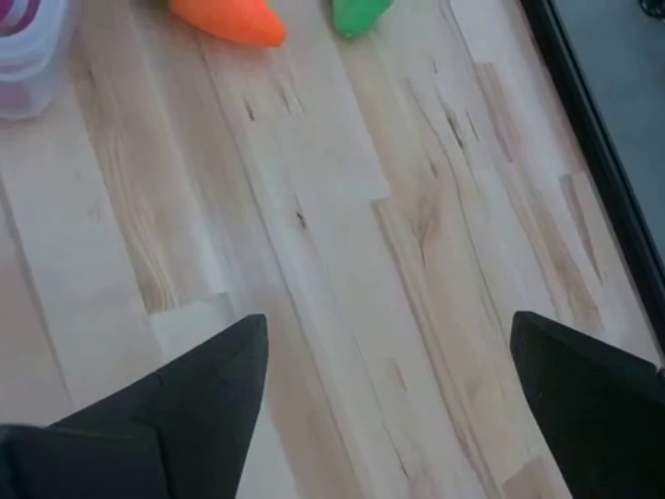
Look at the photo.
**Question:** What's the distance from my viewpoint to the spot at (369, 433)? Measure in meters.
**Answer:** 0.273 meters

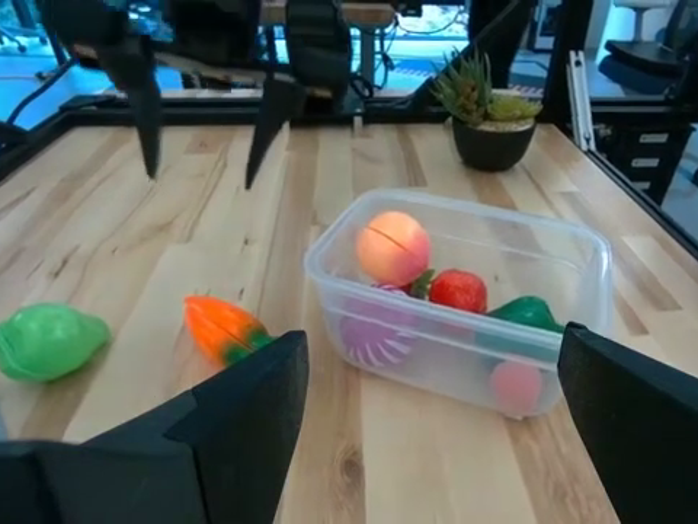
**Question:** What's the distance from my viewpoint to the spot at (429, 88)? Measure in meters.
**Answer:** 0.708 meters

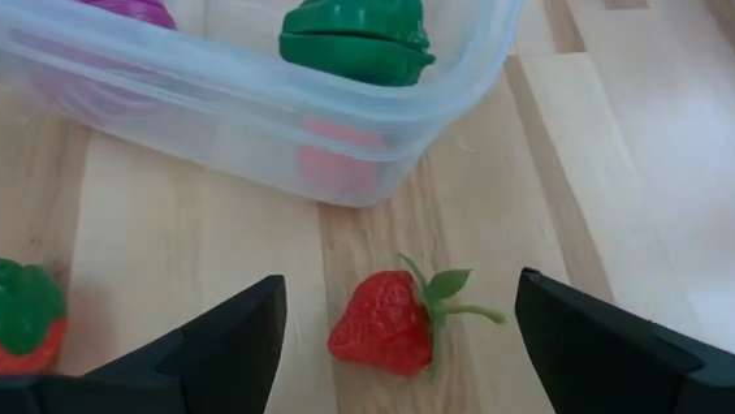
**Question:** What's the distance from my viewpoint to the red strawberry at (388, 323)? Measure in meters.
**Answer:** 0.118 meters

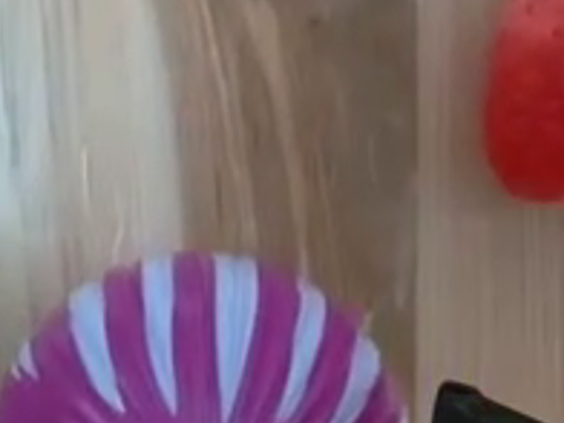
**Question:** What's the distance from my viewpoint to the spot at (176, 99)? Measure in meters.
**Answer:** 0.143 meters

